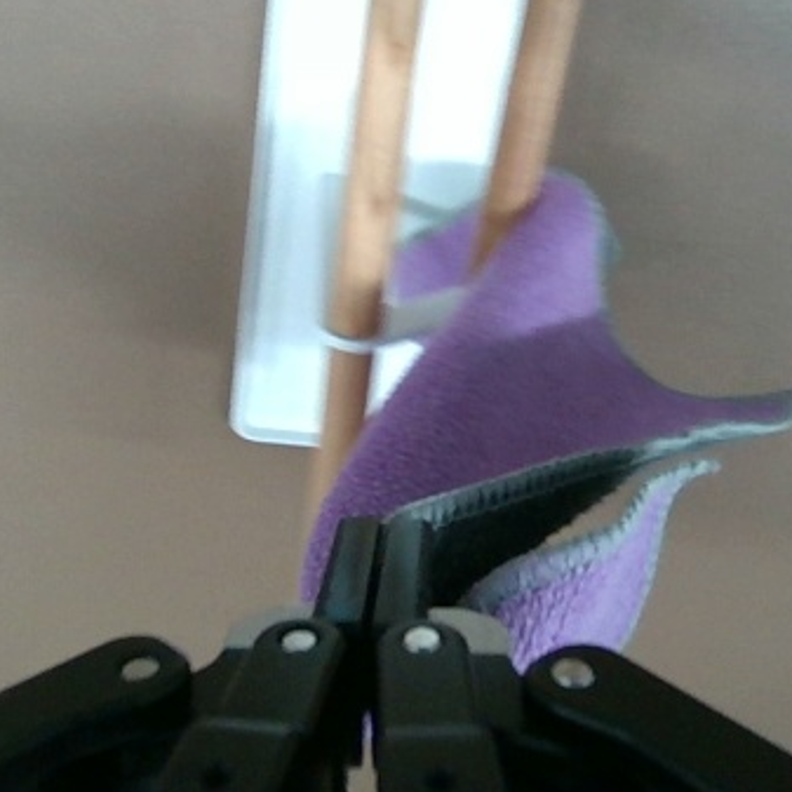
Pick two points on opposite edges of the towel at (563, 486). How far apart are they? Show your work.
Real size ~ 6.7 cm
Opposite edges: (413, 366), (655, 560)
Size in the image = sqrt((655 - 413)**2 + (560 - 366)**2) = 310 px
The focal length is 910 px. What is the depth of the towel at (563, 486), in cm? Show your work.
Distance from the camera = focal length * real size / size in the image = 910 * 6.7 / 310 = 19.7 cm
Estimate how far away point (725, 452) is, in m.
0.430
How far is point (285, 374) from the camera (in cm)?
38.8
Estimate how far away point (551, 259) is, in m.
0.242
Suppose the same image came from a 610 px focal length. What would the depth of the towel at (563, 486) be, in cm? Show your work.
Distance from the camera = focal length * real size / size in the image = 610 * 6.7 / 310 = 13.2 cm
